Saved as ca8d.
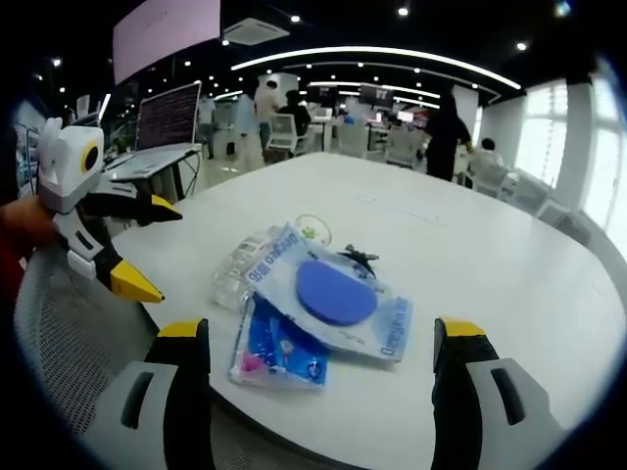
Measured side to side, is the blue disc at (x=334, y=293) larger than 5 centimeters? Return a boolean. True
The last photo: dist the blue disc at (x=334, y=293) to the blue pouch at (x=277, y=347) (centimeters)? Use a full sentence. In the real scene, the blue disc at (x=334, y=293) and the blue pouch at (x=277, y=347) are separated by 9.8 centimeters, point to point.
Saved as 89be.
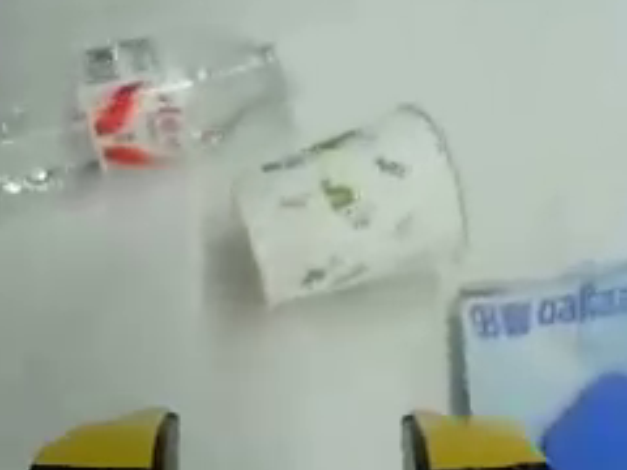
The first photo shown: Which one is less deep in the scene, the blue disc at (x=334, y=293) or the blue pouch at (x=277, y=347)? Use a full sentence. Of the blue pouch at (x=277, y=347) and the blue disc at (x=334, y=293), the one nearer the lens is the blue pouch.
